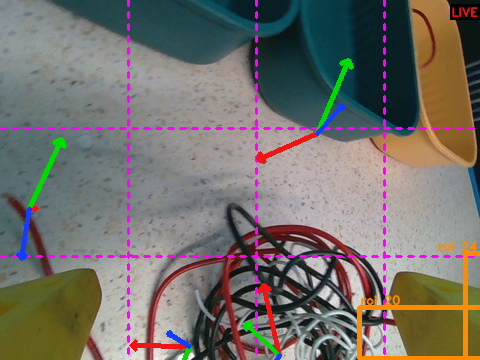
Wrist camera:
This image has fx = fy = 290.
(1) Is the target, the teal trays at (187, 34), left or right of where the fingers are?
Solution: Left.
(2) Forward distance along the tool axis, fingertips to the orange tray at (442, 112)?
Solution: Approx. 13.1 inches.
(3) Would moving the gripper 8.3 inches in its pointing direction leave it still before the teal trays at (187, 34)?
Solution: No.
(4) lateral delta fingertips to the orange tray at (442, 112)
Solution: Right by 10.7 inches.
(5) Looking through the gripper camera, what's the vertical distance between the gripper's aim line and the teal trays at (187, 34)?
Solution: Up by 2.8 inches.
